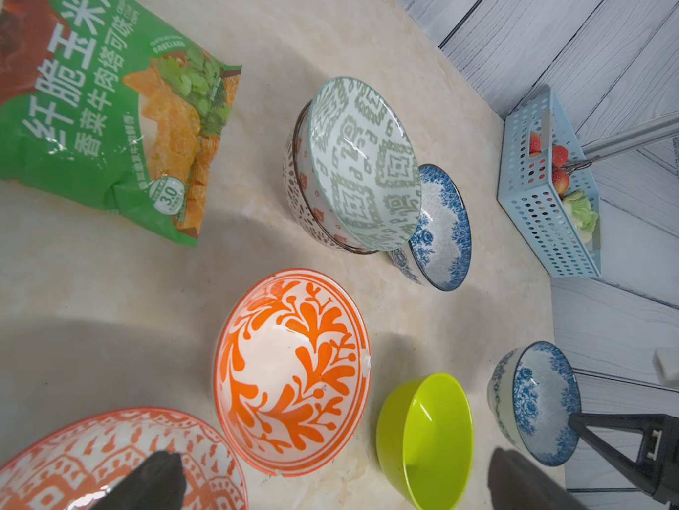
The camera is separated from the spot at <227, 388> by 195 mm.
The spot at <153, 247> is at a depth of 198 mm.
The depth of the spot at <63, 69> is 150 mm.
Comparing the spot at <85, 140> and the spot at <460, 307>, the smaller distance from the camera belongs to the spot at <85, 140>.
